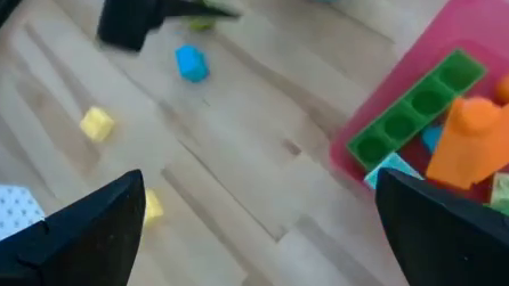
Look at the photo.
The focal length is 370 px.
Prompt: Suppose a fan blew on the green block at (455, 74) from the side that faces away from the centre of the picture. Which way would it get pushed, left or right?
Response: left

Prompt: Suppose a caption reads 'the blue block at (188, 56) appears on the right side of the green block at (455, 74)'. Is the caption in error?
Response: yes

